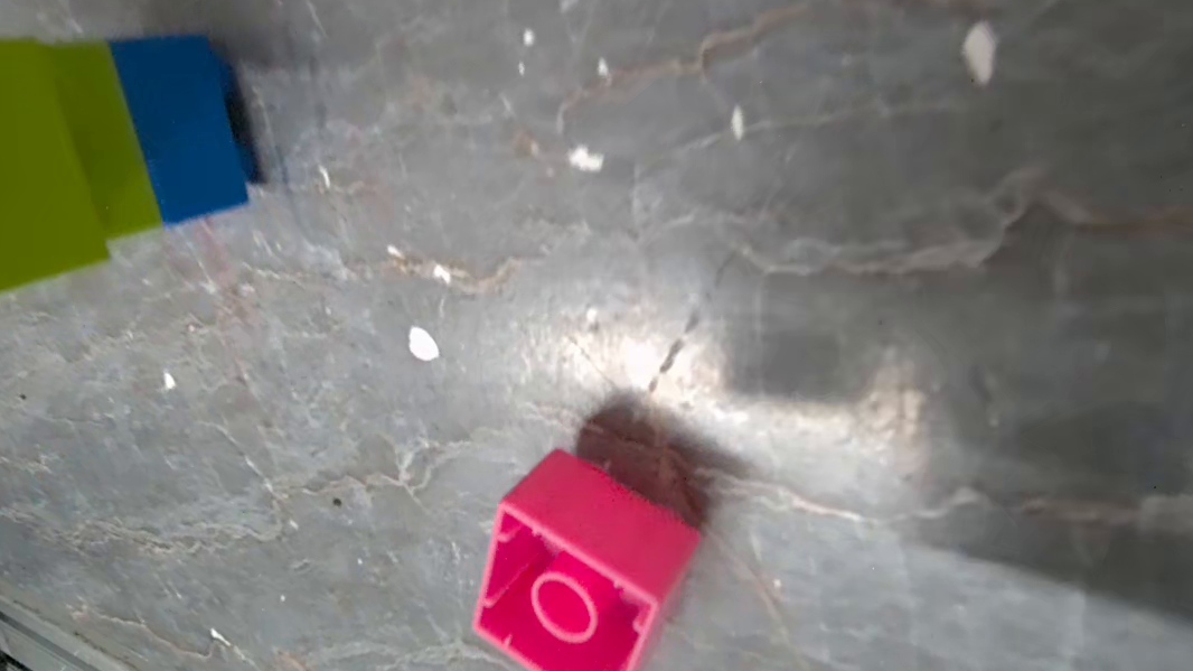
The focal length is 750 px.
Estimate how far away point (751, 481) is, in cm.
13.3
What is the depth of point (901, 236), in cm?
10.7
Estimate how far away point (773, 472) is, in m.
0.130
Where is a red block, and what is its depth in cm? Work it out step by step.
Position in the image: (591, 555)
Endpoints: (531, 669), (620, 485)
Apparent size = √((620 - 531)² + (669 - 485)²) = 204 px
True size ≈ 3.6 cm
Distance from the camera = focal length × true size / apparent size = 750 × 3.6 / 204 = 13.2 cm
